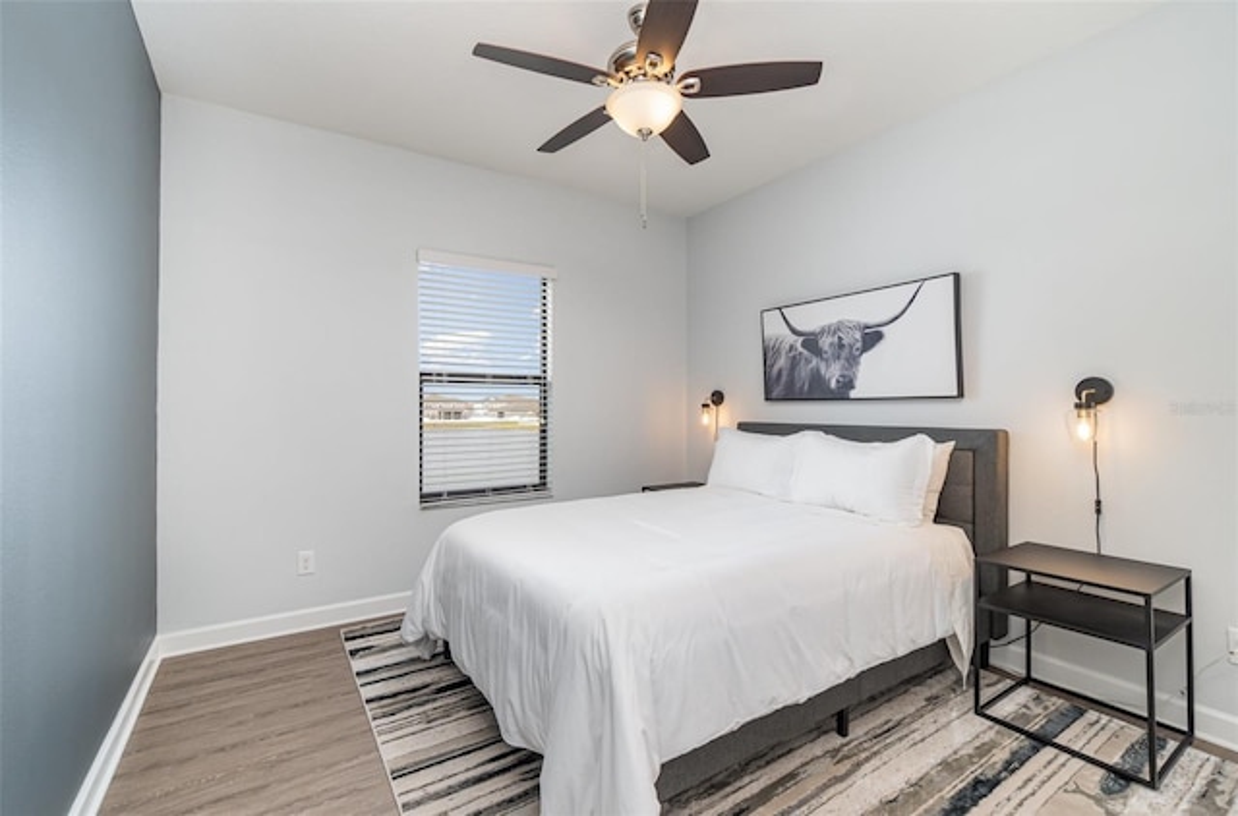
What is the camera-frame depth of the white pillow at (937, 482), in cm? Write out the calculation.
Opposite edges: (947, 441), (925, 520)
Actual size across the line of sight ≈ 38.2 cm
Size in the image = √((947 − 925)² + (520 − 441)²) = 82 px
Focal length ≈ 560 px
Distance from the camera = focal length × actual size ÷ size in the image = 560 × 38.2 ÷ 82 = 260.9 cm
